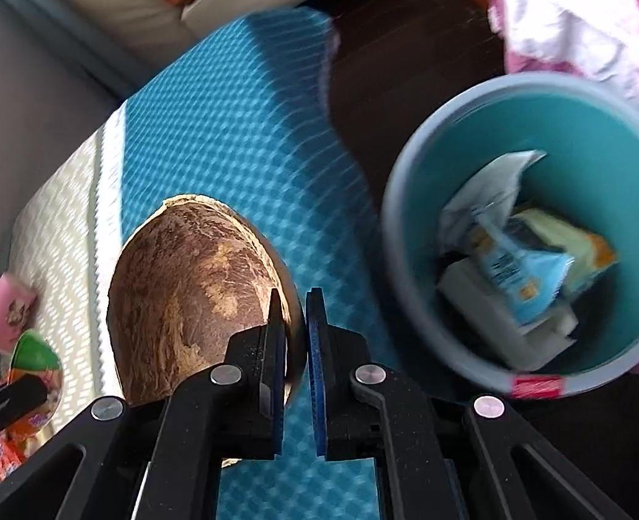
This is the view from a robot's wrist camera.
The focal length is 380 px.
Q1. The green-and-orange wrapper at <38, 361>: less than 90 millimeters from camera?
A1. No.

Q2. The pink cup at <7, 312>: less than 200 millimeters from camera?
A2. No.

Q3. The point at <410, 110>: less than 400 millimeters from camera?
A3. No.

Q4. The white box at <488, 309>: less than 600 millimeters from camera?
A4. Yes.

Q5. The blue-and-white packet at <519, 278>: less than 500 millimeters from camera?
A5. Yes.

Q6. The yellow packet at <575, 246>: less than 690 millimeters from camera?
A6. Yes.

